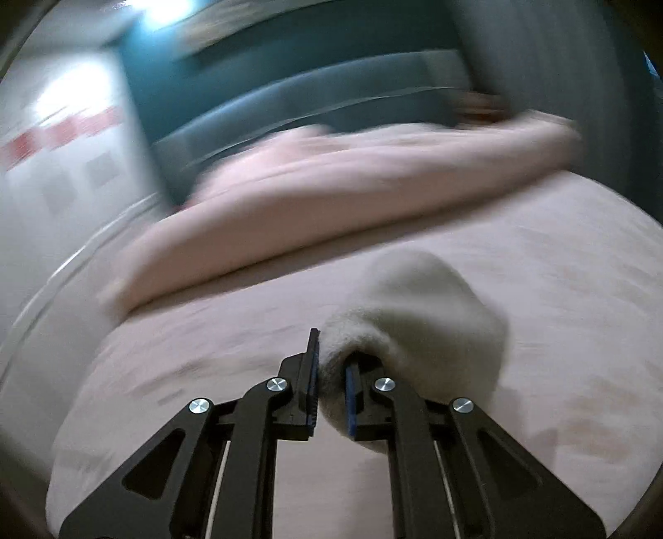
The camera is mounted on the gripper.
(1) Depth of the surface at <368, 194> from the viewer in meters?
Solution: About 0.476 metres.
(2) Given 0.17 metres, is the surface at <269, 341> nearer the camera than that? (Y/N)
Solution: N
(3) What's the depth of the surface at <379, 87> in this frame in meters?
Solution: Its depth is about 1.122 metres.
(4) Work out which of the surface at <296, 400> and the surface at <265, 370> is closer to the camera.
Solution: Should be the surface at <296, 400>.
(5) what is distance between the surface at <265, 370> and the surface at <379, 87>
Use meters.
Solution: Roughly 1.433 metres.
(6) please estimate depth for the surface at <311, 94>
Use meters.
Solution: That's 1.156 metres.
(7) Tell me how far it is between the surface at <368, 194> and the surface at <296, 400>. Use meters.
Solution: I get 0.450 metres.
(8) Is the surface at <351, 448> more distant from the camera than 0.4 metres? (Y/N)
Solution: N
